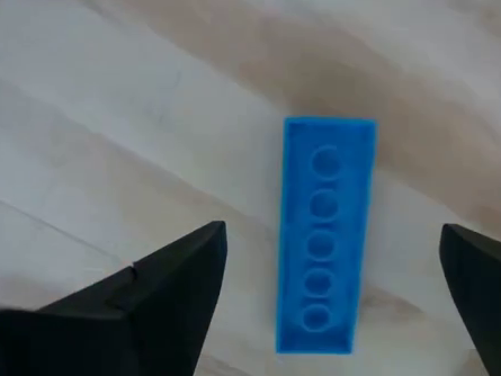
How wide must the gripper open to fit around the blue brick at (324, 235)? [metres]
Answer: About 0.033 metres.
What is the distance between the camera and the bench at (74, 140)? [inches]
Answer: About 5.4 inches.
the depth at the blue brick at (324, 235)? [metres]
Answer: About 0.140 metres.
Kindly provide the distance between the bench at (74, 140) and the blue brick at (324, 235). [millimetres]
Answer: About 102 millimetres.
